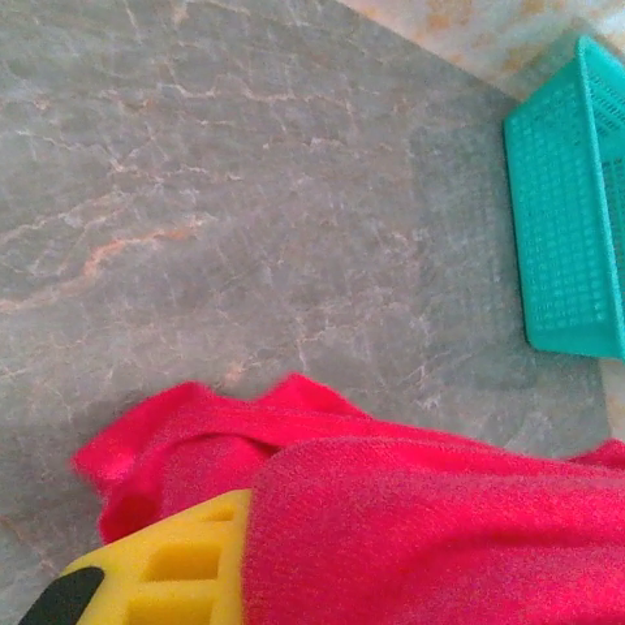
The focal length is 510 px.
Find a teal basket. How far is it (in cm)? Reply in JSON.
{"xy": [590, 142], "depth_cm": 49.1}
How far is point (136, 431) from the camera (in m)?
0.28
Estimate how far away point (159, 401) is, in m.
0.29
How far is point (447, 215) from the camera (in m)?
0.51
